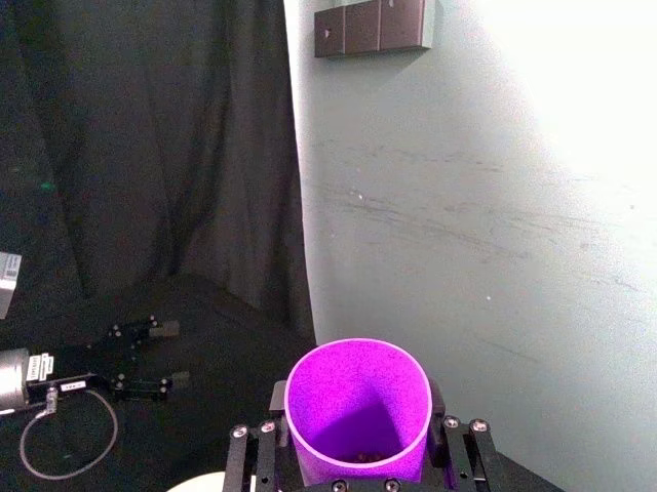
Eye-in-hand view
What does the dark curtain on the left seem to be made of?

It seems to be made of fabric.

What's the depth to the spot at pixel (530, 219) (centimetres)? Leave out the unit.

66.1

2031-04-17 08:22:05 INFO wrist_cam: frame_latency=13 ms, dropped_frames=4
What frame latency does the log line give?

The log line gives a frame latency of 13 ms.

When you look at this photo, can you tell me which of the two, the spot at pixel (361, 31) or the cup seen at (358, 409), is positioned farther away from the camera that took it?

spot at pixel (361, 31)

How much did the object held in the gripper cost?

The photo doesn't show its price, so I can't tell.

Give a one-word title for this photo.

Grip

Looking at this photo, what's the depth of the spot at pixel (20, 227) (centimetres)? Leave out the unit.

72.2

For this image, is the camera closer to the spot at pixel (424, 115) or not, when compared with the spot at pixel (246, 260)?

Yes.

